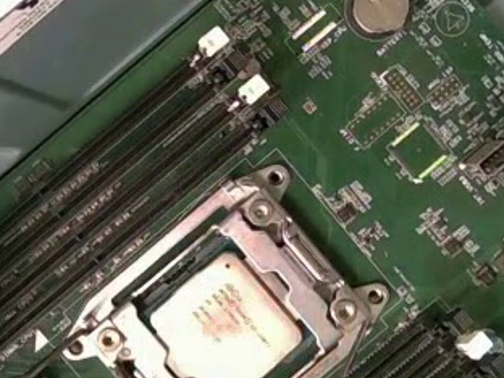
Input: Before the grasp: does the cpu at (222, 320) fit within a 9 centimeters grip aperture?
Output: Yep.
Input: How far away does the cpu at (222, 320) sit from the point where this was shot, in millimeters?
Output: 221 millimeters.
